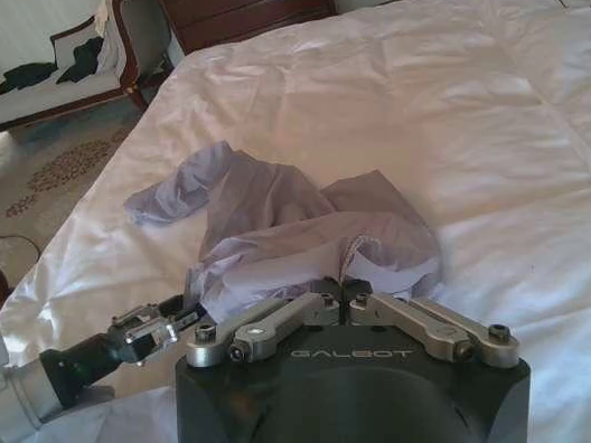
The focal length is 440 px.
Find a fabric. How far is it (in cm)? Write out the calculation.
Location: (30, 74)
Endpoints: (0, 84), (55, 65)
Span in pixels = √((55 - 0)² + (84 - 65)²) = 58 px
Physical span ≈ 48.9 cm
Depth = focal length · physical span / span in pixels = 440 · 48.9 / 58 = 371.0 cm
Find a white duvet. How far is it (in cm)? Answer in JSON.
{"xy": [519, 119], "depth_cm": 76.5}
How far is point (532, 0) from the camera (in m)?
1.058
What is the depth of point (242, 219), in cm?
67.4
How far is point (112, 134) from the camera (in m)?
3.188
